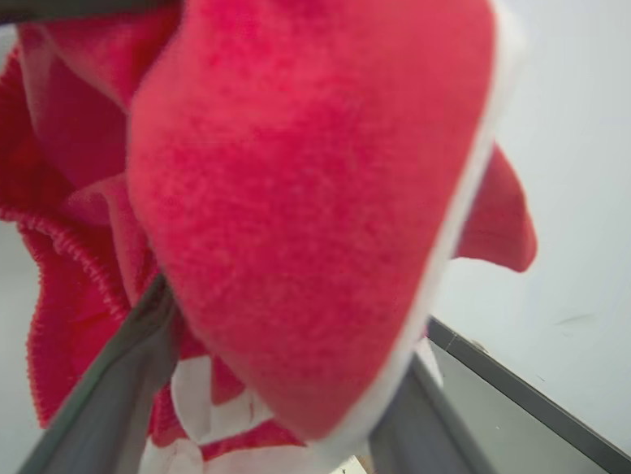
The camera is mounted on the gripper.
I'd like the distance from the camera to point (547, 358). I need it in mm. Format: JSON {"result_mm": 500}
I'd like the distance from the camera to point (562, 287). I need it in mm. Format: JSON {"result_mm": 475}
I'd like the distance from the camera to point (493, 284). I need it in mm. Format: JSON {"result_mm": 524}
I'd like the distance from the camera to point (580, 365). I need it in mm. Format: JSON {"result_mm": 479}
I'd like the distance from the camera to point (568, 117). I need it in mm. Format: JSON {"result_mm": 439}
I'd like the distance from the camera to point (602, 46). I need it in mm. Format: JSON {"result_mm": 408}
